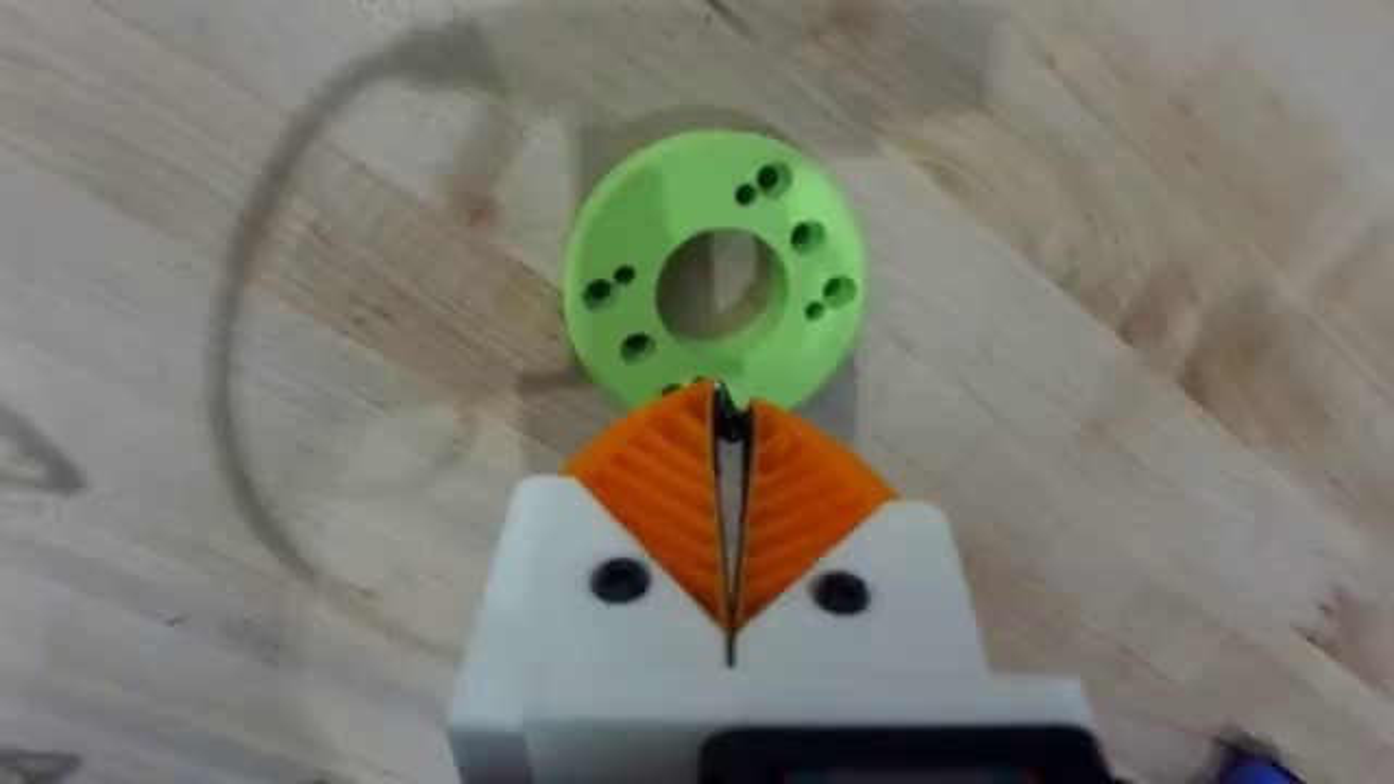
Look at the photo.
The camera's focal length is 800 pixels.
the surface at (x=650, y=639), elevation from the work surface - 0.150 m.
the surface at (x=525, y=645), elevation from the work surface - 0.148 m.
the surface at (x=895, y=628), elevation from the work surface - 0.154 m.
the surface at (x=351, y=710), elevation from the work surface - 0.000 m.
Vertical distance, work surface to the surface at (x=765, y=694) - 0.167 m.
